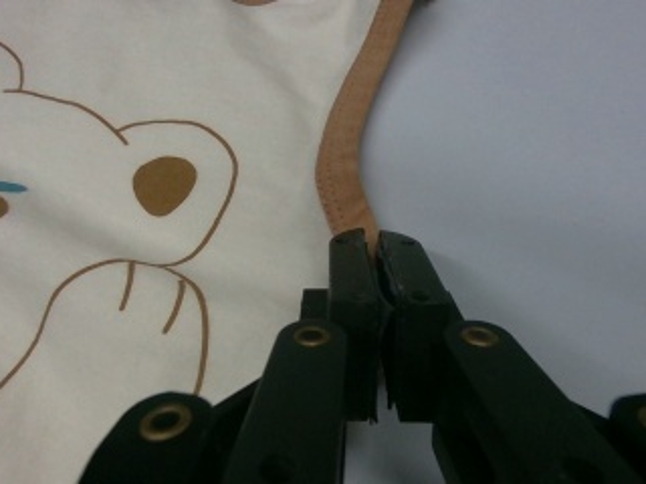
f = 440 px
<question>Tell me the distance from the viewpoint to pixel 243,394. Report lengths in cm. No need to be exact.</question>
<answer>7cm</answer>
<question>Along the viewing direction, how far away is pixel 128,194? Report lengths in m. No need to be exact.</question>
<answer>0.14m</answer>
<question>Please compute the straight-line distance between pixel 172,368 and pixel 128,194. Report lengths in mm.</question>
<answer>59mm</answer>
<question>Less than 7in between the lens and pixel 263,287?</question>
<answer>yes</answer>
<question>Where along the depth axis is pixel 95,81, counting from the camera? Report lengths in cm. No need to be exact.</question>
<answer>17cm</answer>
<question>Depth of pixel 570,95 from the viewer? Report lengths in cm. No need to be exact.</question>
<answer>13cm</answer>
